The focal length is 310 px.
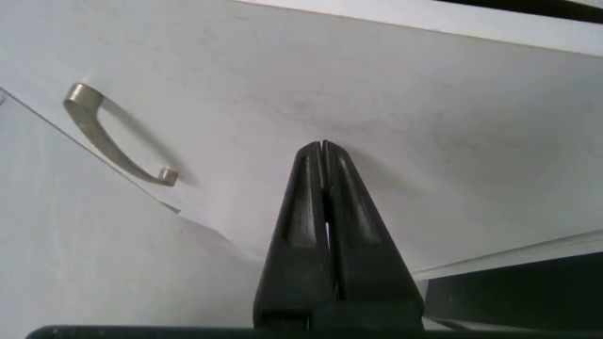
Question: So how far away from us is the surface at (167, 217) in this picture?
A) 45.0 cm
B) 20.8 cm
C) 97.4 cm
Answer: C

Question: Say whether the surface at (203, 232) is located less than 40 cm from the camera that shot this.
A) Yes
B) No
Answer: B

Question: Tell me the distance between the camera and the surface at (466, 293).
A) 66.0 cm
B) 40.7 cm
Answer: A

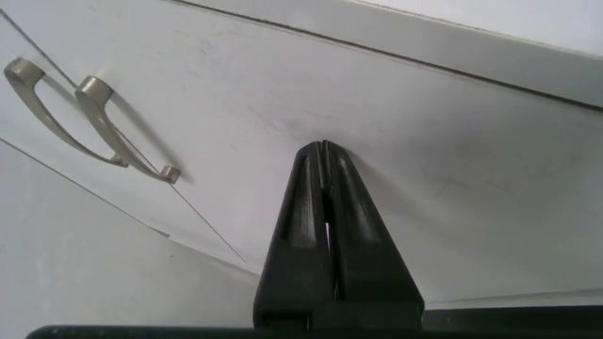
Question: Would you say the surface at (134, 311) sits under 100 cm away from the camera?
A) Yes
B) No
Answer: A

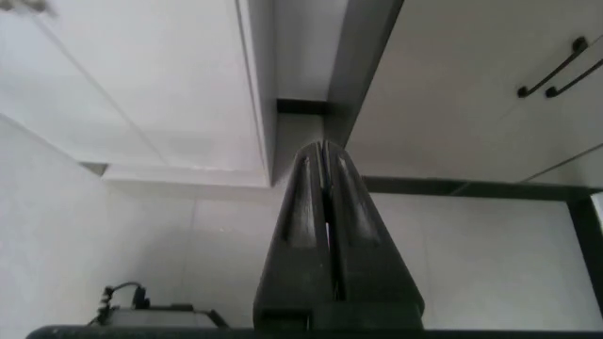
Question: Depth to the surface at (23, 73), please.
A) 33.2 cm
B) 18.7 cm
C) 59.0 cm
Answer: C

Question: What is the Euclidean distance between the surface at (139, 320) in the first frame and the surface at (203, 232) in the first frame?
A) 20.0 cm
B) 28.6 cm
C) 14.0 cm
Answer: B

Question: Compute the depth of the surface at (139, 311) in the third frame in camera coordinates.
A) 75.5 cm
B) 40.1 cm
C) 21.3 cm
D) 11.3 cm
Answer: A

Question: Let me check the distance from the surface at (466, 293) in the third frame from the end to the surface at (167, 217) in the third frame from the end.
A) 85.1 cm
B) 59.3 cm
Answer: A

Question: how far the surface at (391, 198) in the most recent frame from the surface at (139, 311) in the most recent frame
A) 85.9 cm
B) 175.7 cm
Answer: A

